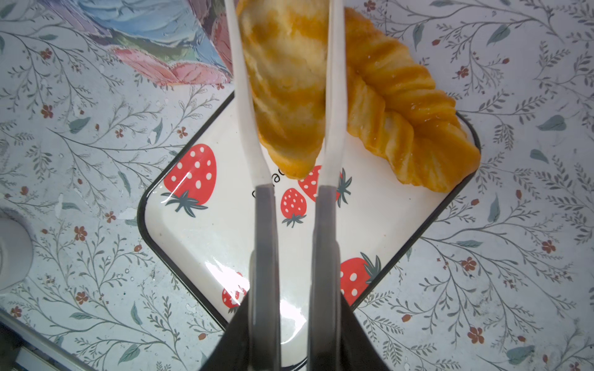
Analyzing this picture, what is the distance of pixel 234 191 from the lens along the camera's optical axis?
0.261 metres

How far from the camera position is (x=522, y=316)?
0.239 meters

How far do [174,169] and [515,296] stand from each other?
427mm

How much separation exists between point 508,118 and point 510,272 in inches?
6.70

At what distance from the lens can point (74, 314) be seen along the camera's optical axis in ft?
0.891

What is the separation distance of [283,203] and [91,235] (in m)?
0.259

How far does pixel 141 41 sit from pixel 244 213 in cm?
18.9

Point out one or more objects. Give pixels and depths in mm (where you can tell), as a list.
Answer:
- long twisted loaf (415, 108): 216 mm
- strawberry tray (206, 231): 261 mm
- croissant (286, 81)

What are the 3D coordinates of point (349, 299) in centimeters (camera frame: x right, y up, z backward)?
(6.4, -12.6, -23.9)

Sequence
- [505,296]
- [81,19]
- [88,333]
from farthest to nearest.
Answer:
1. [88,333]
2. [505,296]
3. [81,19]

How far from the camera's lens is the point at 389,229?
24.9cm

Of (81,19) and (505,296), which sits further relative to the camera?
(505,296)

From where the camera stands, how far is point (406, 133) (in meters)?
0.213

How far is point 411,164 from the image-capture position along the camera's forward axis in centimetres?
21.7

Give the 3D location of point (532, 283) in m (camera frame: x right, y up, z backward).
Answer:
(0.276, -0.109, -0.240)

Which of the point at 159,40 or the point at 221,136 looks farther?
the point at 221,136

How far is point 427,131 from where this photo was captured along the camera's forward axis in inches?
8.51

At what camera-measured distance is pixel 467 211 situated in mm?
247
